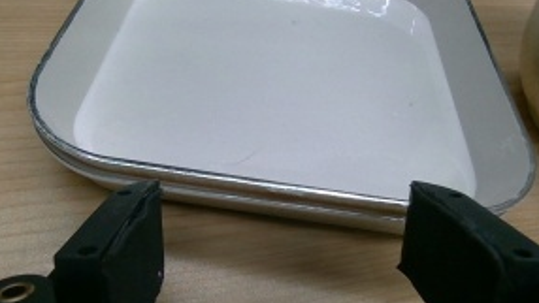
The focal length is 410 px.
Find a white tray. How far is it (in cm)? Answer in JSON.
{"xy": [279, 85], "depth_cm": 15.7}
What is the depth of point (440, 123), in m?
0.156
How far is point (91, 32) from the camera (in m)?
0.145
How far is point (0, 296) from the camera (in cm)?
6.2
